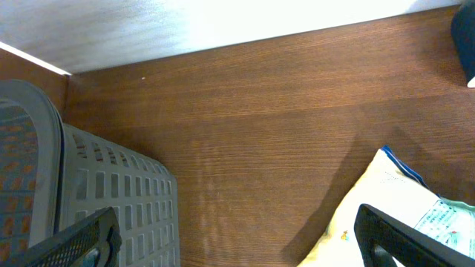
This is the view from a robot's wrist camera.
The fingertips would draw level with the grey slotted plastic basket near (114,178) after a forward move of 160 mm.
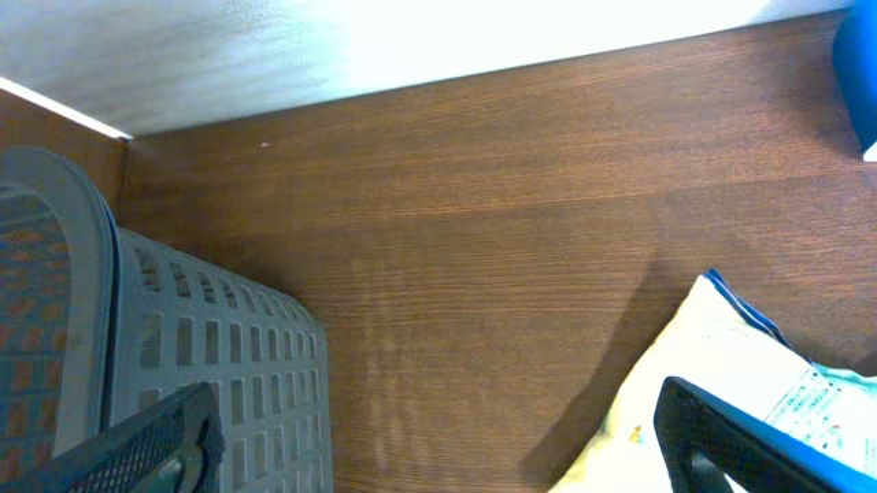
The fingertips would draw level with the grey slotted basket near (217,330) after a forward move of 163 mm.
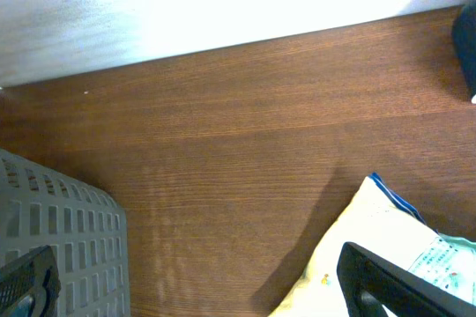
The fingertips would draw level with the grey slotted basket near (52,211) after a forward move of 167 mm.
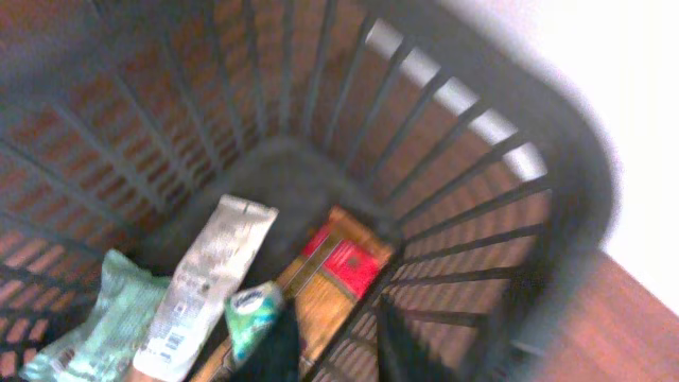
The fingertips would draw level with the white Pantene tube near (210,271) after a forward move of 211 mm.
